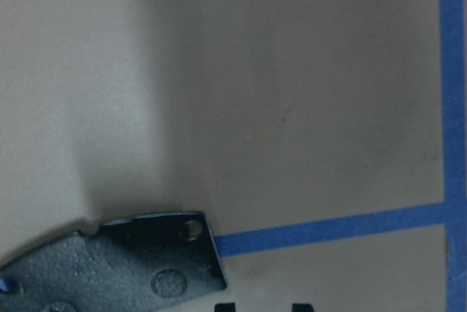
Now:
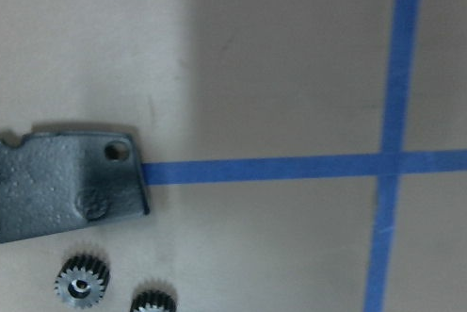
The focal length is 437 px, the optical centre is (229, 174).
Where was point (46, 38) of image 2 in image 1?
[115, 128]
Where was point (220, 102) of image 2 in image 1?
[285, 169]
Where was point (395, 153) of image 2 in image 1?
[460, 200]
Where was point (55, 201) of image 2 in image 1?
[133, 285]
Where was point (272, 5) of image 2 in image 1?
[328, 73]
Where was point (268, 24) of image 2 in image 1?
[326, 91]
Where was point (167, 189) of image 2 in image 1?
[239, 260]
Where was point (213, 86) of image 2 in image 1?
[277, 155]
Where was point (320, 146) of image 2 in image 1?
[386, 201]
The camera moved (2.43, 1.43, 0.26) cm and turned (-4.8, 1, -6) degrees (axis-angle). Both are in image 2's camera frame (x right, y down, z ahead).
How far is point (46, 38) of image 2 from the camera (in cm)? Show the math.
In image 1: (115, 128)
Lens distortion: small
Corrected for the turn = (115, 128) rotated by (4.8, -1, 6) degrees = (113, 78)
Parallax in x = 113 - 46 = 67 px
Pixels from centre = 113 - 229 = -116 px
Depth = (focal length * move right - pixels from centre * move ahead) / parallax = (437 * 2.43 - (-116) * 0.26) / 67 = (1061.91 - (-30.16)) / 67 = 1092.07 / 67 = 16.3 cm
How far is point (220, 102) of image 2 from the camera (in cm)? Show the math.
In image 1: (285, 169)
Lens distortion: small
Corrected for the turn = (285, 169) rotated by (4.8, -1, 6) degrees = (280, 138)
Parallax in x = 280 - 220 = 60 px
Pixels from centre = 280 - 229 = 51 px
Depth = (focal length * move right - pixels from centre * move ahead) / parallax = (437 * 2.43 - 51 * 0.26) / 60 = (1061.91 - 13.26) / 60 = 1048.65 / 60 = 17.5 cm
